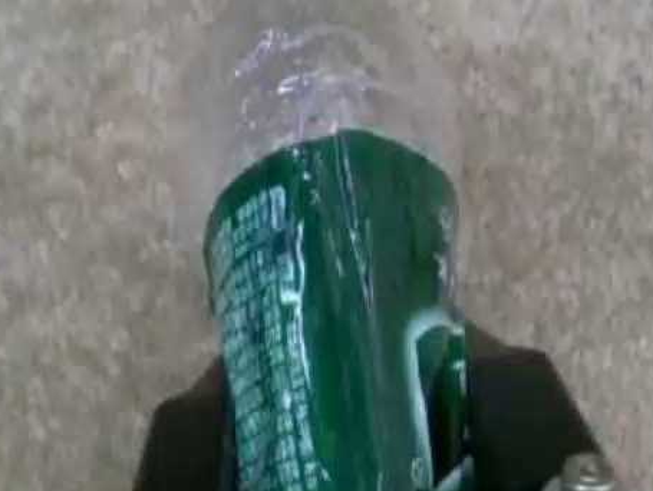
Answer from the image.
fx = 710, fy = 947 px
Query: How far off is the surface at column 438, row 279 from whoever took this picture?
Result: 10.3 centimetres
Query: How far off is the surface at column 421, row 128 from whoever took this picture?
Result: 11.4 centimetres
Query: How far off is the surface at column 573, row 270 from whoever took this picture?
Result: 16.1 centimetres
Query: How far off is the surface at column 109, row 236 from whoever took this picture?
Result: 15.8 centimetres
